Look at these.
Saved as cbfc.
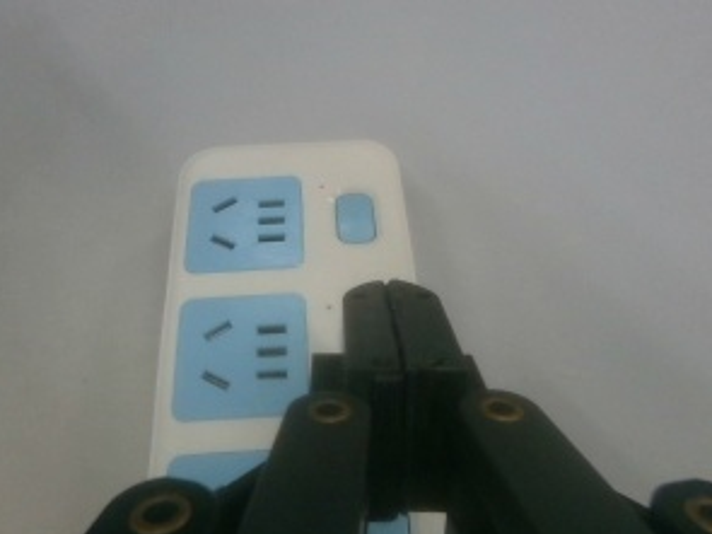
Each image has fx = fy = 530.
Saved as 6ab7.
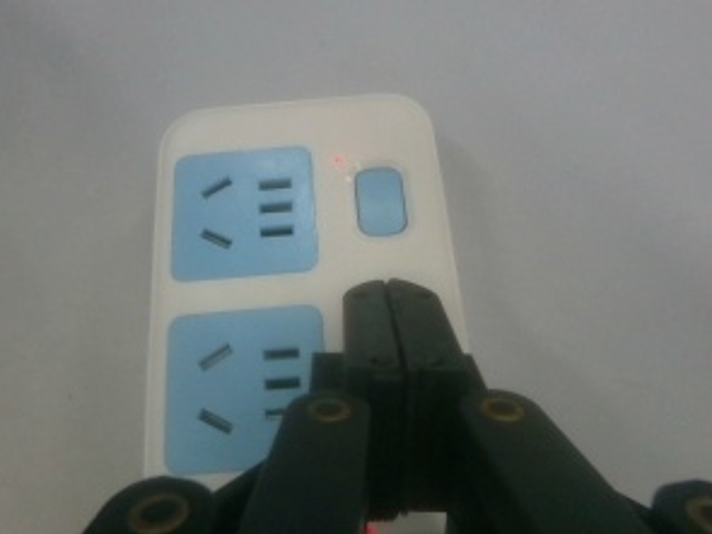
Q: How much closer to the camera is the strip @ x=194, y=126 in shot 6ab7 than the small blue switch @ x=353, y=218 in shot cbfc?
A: 2 cm
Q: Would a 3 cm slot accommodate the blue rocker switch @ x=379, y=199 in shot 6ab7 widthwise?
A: Yes
